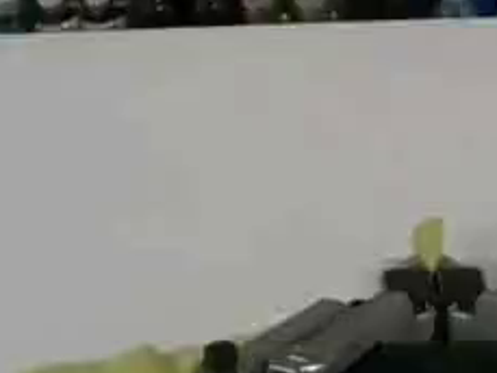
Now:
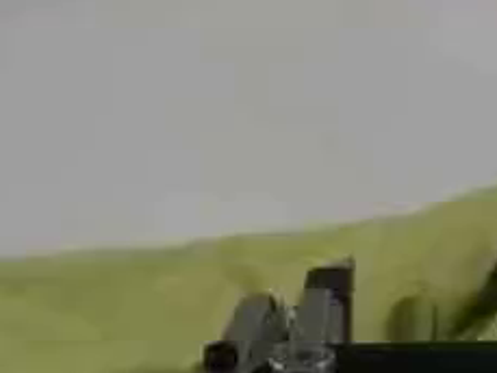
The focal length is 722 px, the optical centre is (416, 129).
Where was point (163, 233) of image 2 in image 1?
out of view
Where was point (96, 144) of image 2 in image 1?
out of view
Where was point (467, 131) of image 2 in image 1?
out of view
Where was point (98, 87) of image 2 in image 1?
out of view
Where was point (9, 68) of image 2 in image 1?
out of view
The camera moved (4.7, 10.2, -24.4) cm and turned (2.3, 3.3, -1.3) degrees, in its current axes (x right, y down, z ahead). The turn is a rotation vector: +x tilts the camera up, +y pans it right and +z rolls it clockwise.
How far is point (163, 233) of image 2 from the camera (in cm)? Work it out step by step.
Match in image 1: out of view, so can't triangulate
Estimated depth ~ 33.1 cm
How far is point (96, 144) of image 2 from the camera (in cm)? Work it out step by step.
Match in image 1: out of view, so can't triangulate
Estimated depth ~ 39.3 cm
